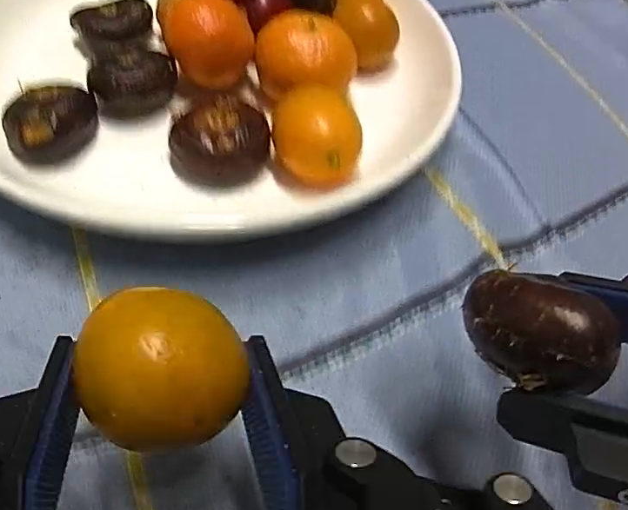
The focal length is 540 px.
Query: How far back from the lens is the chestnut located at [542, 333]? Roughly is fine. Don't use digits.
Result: one hundred four millimetres
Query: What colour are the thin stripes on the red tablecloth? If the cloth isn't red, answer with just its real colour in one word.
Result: Blue
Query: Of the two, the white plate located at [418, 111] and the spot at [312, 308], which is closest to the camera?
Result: the spot at [312, 308]
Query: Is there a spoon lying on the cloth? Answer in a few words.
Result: No, no spoon there.
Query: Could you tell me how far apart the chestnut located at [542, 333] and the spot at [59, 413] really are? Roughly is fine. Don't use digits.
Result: ninety-six millimetres
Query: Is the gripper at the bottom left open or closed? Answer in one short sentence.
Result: It is partly open, with its jaws closed around a round orange-yellow fruit.
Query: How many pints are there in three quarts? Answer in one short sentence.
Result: There are six pints in three quarts.
